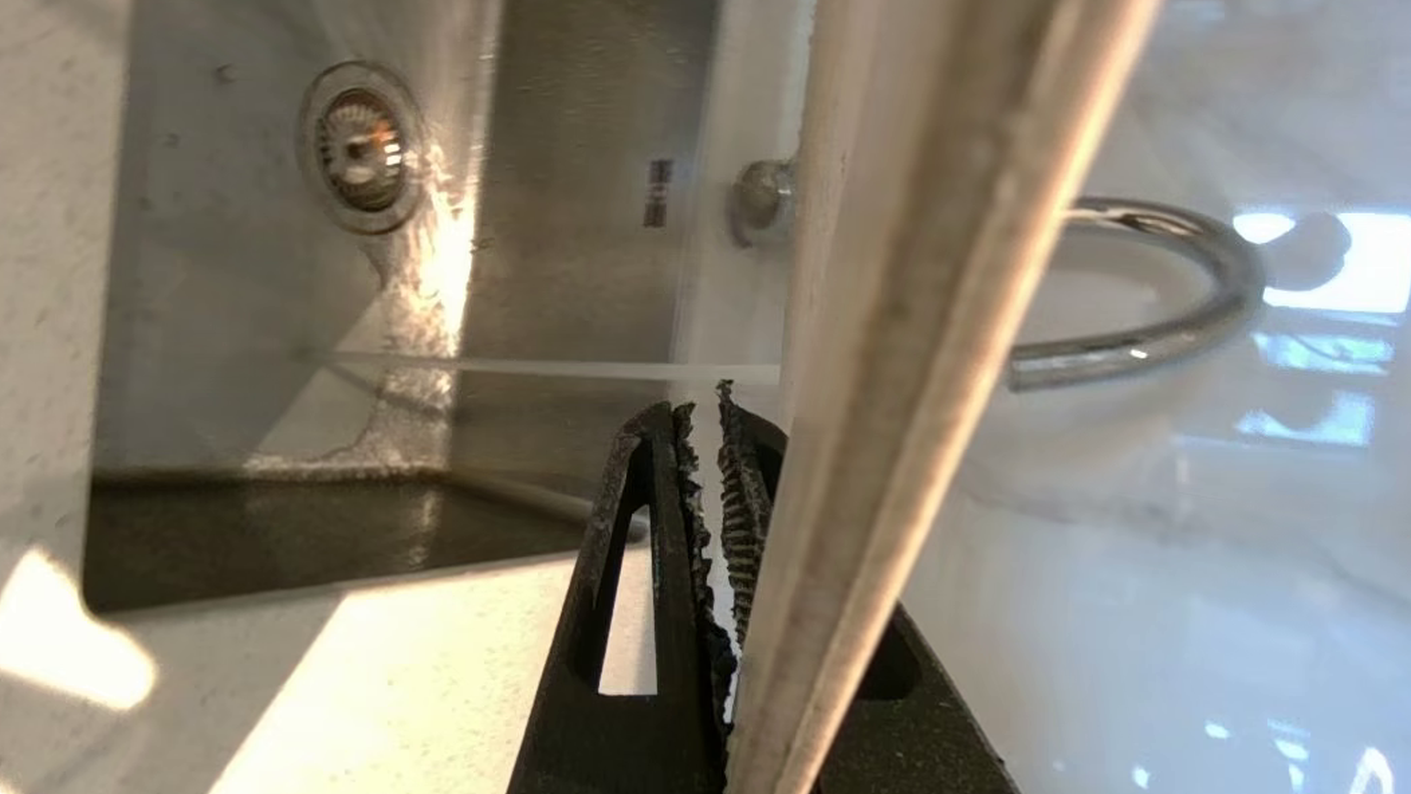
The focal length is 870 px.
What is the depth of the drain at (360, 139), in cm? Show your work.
Actual size ≈ 11.4 cm
Edges: (360, 62), (360, 232)
Apparent size = 232 - 62 = 170 px
Depth = focal length × actual size / apparent size = 870 × 11.4 / 170 = 58.3 cm
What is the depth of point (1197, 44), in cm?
56.5
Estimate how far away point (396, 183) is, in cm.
62.1
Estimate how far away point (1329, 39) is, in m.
0.532
